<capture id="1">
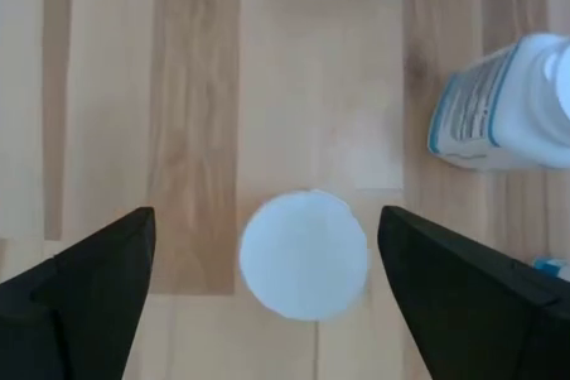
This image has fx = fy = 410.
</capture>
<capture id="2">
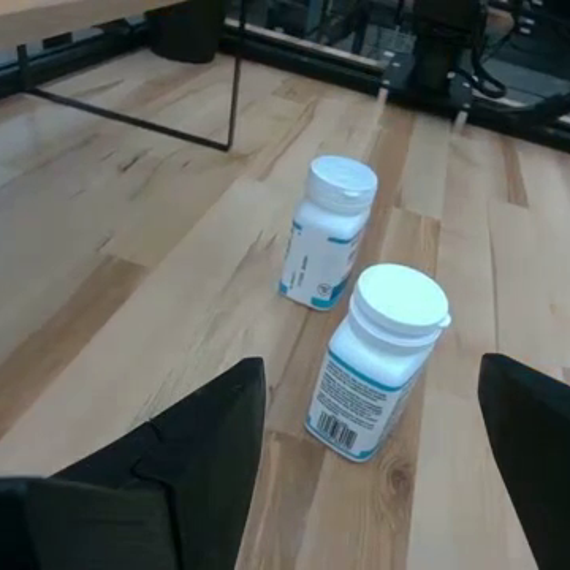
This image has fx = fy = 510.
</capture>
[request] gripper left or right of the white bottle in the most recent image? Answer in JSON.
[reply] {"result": "left"}
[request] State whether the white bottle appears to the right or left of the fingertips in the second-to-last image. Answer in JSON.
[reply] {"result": "right"}
